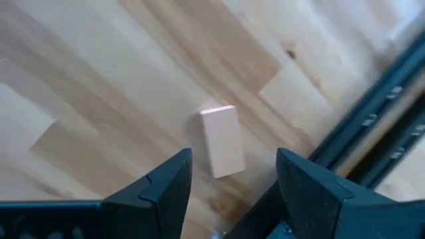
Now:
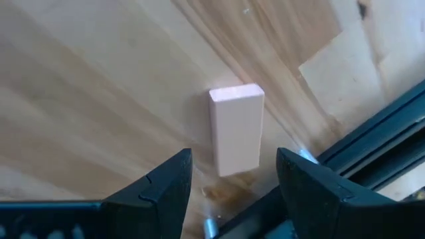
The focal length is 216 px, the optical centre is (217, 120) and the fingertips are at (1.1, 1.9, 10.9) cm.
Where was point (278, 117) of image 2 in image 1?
[255, 131]
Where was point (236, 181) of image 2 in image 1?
[234, 192]
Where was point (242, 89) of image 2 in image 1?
[221, 107]
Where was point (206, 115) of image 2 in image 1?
[200, 130]
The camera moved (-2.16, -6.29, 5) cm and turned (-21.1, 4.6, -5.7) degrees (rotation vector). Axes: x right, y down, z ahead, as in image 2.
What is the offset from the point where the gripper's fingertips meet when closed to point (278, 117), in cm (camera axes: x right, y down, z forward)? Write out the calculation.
In image 1: (255, 131)
Lens distortion: small
Without the rotation = (255, 131) rotated by (21.1, -4.6, 5.7) degrees = (241, 53)
Disparity in y = 53 - 117 = -64 px
Pixels from centre = 53 - 120 = -67 px
Depth = (focal length * move down - pixels from centre * move ahead) / disparity = (216 * (-6.29) - (-67) * 5) / (-64) = (-1358.64 - (-335)) / (-64) = -1023.64 / (-64) = 16.0 cm
Right of the camera = (x - centre x) * depth / focal length = (278 - 217) * 16.0 / 216 = 4.5 cm
Down from the camera = (y - centre y) * depth / focal length = (117 - 120) * 16.0 / 216 = -0.2 cm
From the fingertips = (right, down, depth) - fingertips = (4.5, -0.2, 16.0) - (1.1, 1.9, 10.9) = (3.4, -2.1, 5.1) cm
Is that point where the fingertips would close? no
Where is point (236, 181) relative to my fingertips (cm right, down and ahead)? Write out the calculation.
In image 1: (234, 192)
Lens distortion: small
Without the rotation = (234, 192) rotated by (21.1, -4.6, 5.7) degrees = (213, 110)
Disparity in y = 110 - 181 = -71 px
Pixels from centre = 110 - 120 = -10 px
Depth = (focal length * move down - pixels from centre * move ahead) / disparity = (216 * (-6.29) - (-10) * 5) / (-71) = (-1358.64 - (-50)) / (-71) = -1308.64 / (-71) = 18.4 cm
Right of the camera = (x - centre x) * depth / focal length = (236 - 217) * 18.4 / 216 = 1.6 cm
Down from the camera = (y - centre y) * depth / focal length = (181 - 120) * 18.4 / 216 = 5.2 cm
From the fingertips = (right, down, depth) - fingertips = (1.6, 5.2, 18.4) - (1.1, 1.9, 10.9) = (0.5, 3.3, 7.5) cm
Is that point where the fingertips would close? no
